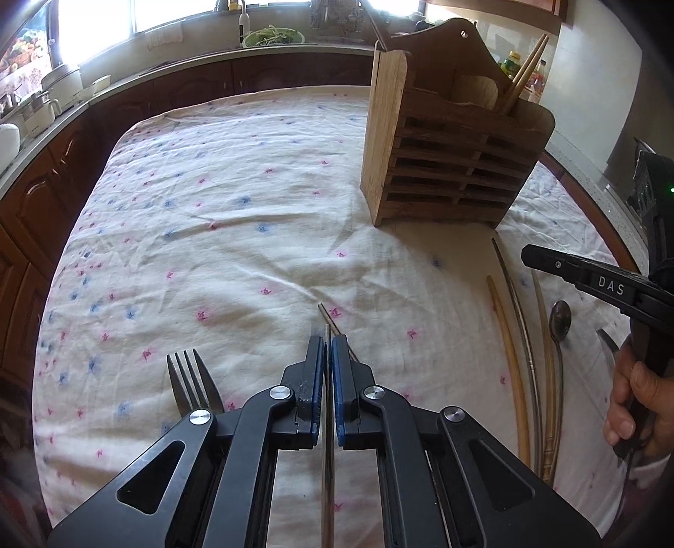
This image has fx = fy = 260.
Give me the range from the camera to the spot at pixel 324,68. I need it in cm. approximately 85.4 centimetres
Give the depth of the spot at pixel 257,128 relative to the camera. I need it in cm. approximately 30.6 centimetres
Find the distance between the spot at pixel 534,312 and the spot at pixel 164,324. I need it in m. approximately 0.288 metres
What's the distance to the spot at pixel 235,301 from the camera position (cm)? approximately 16.0 centimetres
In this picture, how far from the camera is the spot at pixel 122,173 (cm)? approximately 25.3 centimetres
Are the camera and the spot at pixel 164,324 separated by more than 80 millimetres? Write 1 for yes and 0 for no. 1
